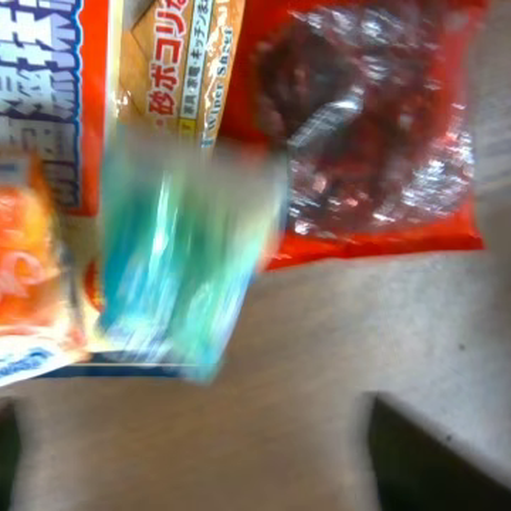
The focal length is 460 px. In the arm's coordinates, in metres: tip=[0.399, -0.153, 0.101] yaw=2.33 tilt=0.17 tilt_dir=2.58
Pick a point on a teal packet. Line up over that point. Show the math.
Teal packet: at (190, 203)
Spot straight below the gripper: (166, 299)
Gap right in the image ≈ 0.008 m
Gap up in the image ≈ 0.028 m
Image right, in the arm's axes = (cos(yaw), sin(yaw)) = (cos(2.33), sin(2.33)) = (-0.688, 0.725)
Image up, in the arm's axes = (-sin(yaw), cos(yaw)) = (-0.725, -0.688)
Move = gap right * image right + gap up * image up = 0.008 * (-0.688, 0.725) + 0.028 * (-0.725, -0.688) = (-0.026, -0.013) m
Target = tip + move = (0.399, -0.153) + (-0.026, -0.013) = (0.373, -0.166) m
Distance to move = sqrt((-0.026)^2 + (-0.013)^2) = 0.029 m
Lined up before the move (within 0.02 m)? 0.029 >= 0.02, so no
